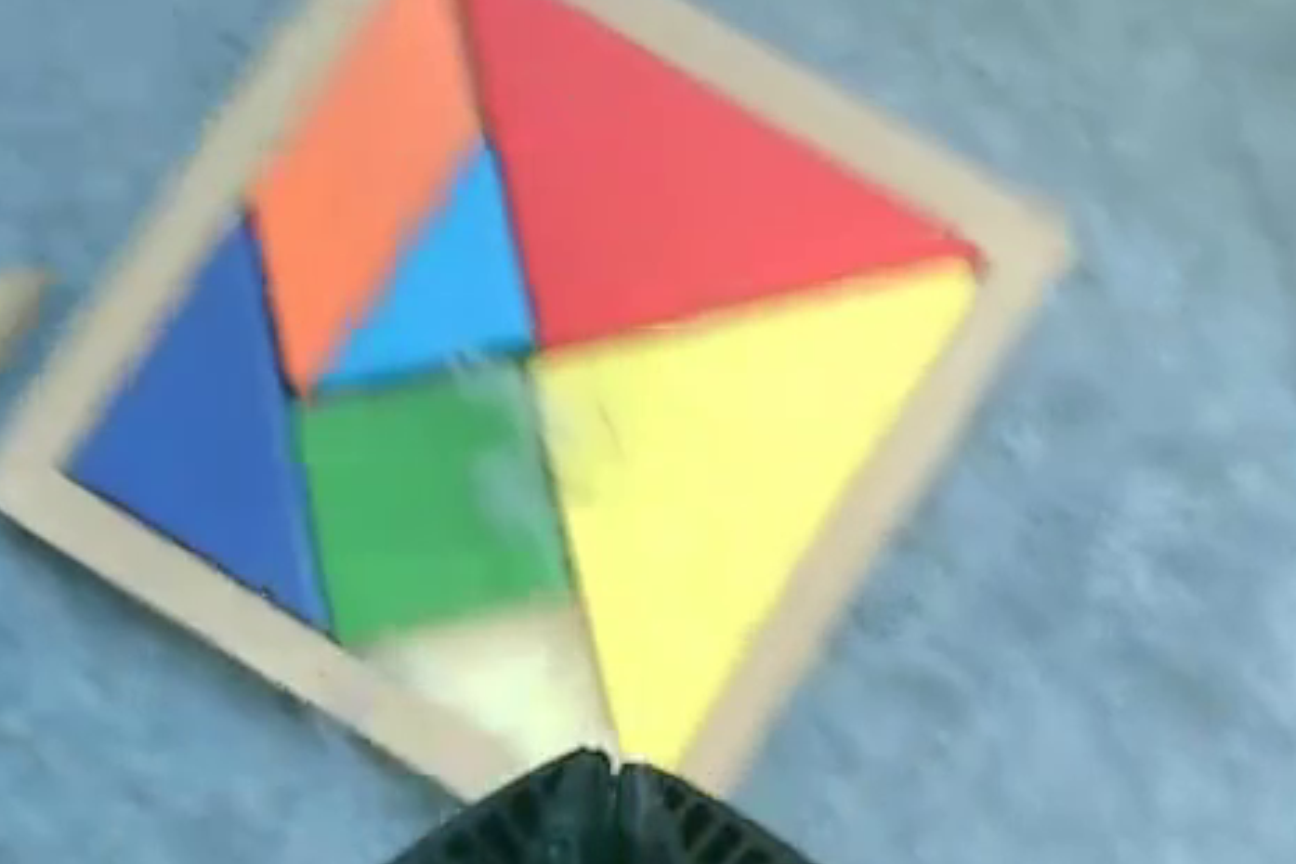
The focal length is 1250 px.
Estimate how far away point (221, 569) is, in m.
0.186
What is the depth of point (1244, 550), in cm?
19.2
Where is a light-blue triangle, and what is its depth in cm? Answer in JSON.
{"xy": [450, 307], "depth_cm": 18.6}
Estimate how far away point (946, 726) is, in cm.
19.2
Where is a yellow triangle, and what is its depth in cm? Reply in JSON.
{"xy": [709, 438], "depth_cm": 18.5}
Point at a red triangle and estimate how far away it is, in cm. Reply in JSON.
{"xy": [667, 204], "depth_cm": 18.7}
